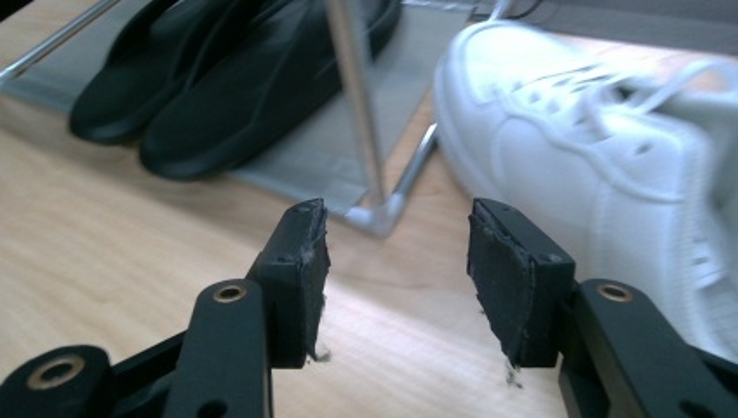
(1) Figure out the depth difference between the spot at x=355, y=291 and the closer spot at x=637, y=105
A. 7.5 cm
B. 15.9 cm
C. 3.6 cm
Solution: A
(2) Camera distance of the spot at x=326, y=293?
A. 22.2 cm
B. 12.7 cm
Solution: A
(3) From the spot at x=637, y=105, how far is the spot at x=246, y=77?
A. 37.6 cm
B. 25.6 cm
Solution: B
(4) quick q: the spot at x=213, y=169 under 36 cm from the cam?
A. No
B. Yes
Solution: B
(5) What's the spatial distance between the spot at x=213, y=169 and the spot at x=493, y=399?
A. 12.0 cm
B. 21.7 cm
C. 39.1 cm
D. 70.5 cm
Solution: B
